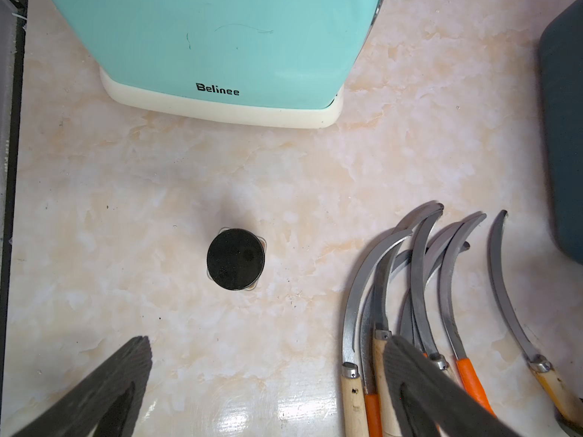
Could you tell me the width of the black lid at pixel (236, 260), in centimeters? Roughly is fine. 4
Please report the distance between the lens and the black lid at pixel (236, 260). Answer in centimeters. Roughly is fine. 18
